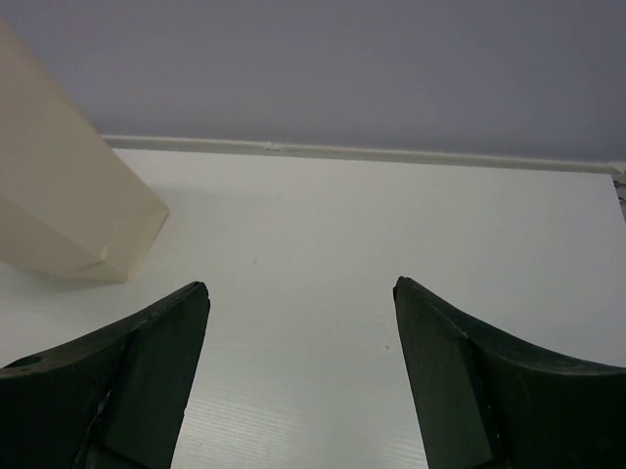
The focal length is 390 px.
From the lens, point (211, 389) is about 0.411 meters away.
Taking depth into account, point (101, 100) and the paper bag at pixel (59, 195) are 0.331 meters apart.
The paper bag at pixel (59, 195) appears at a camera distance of 0.388 meters.
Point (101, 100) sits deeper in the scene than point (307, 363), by 0.226 meters.
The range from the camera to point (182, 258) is 0.518 meters.
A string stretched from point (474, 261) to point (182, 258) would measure 0.374 meters.
